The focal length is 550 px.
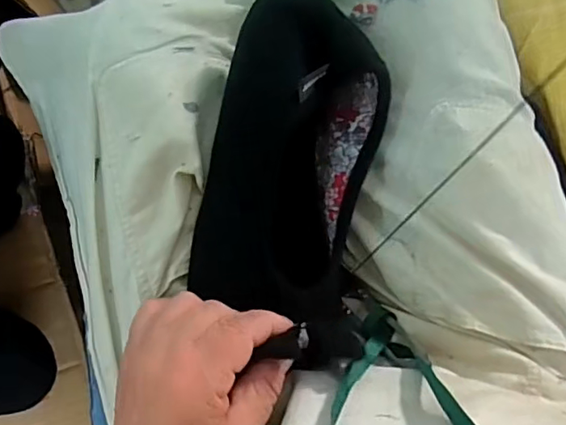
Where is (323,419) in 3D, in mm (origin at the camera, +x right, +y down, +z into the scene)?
(19, 102, 281)

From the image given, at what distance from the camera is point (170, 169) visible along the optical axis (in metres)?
0.325

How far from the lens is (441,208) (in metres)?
0.353

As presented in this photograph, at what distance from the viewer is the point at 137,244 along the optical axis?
328mm

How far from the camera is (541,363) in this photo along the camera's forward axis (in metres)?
0.360

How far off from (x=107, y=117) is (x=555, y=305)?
29.7 centimetres

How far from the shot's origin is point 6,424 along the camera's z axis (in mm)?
499

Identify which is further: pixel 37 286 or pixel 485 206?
pixel 37 286

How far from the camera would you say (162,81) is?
32.2 cm

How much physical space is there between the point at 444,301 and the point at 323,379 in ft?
0.303

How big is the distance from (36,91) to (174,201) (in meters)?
0.143

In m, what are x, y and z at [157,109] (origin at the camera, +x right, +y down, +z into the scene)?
(-0.074, -0.061, 0.318)

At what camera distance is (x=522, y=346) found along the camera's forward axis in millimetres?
361

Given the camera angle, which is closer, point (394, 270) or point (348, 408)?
point (348, 408)

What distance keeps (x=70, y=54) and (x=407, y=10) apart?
0.205 m

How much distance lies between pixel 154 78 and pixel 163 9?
5.5cm

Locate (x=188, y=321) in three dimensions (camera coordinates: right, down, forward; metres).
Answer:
(-0.051, 0.058, 0.292)

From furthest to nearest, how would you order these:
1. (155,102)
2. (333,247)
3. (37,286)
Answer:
(37,286), (333,247), (155,102)

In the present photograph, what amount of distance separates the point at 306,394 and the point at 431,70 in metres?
0.199

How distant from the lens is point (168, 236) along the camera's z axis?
332 mm

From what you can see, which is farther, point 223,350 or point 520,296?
point 520,296

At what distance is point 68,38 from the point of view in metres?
0.333

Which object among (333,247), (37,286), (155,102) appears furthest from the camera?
(37,286)
